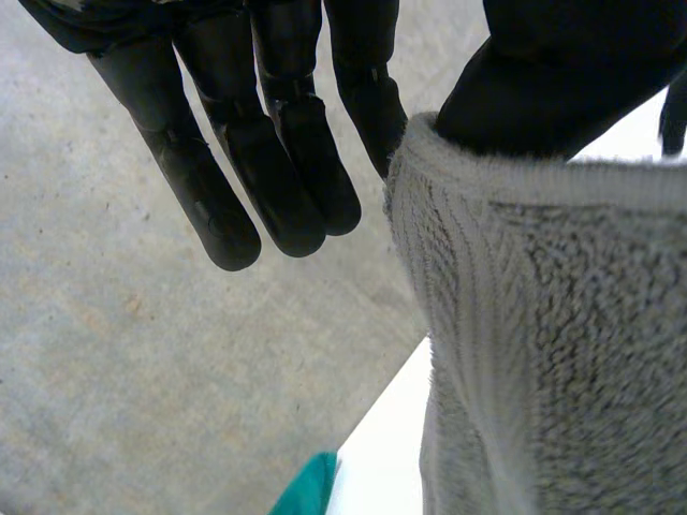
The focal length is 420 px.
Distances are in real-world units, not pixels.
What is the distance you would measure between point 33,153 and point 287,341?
48.5cm

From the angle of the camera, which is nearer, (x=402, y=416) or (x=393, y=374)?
(x=402, y=416)

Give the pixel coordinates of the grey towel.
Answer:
(537, 355)

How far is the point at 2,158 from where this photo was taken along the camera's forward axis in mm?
622

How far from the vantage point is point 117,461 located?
632mm

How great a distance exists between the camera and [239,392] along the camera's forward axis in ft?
2.24

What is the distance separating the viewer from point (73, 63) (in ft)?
2.15

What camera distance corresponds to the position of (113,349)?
642 millimetres

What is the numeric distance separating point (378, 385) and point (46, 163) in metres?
0.64

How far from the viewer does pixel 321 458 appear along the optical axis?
639 millimetres

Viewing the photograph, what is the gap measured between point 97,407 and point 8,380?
0.13 metres

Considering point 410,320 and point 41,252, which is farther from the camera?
point 410,320

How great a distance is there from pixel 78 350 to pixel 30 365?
66mm

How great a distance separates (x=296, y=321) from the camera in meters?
0.71

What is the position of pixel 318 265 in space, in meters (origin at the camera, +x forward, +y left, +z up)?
(0.730, 0.045, -0.008)

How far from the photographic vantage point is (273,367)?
2.292 feet

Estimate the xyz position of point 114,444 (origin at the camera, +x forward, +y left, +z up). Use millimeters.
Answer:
(632, 348, -278)
